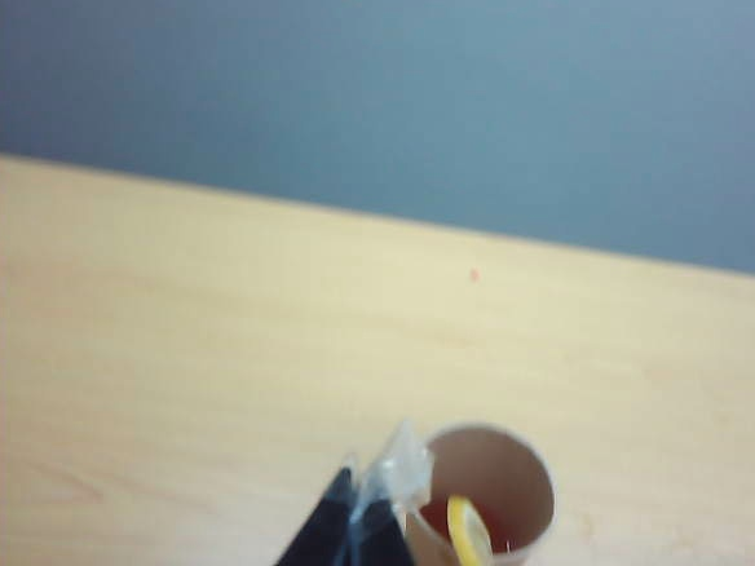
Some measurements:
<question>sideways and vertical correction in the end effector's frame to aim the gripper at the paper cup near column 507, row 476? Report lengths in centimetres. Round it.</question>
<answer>The alignment correction needed for the paper cup near column 507, row 476 in the gripper's own frame is 6 cm to the right and 18 cm down.</answer>
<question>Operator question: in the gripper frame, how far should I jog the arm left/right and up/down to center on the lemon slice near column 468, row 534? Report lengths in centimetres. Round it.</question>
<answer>The gripper should go 3 cm to the right and 14 cm down.</answer>
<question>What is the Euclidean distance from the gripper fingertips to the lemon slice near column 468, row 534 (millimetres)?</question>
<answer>Roughly 169 mm.</answer>
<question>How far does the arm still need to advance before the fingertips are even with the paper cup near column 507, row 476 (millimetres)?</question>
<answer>Estimated 157 mm.</answer>
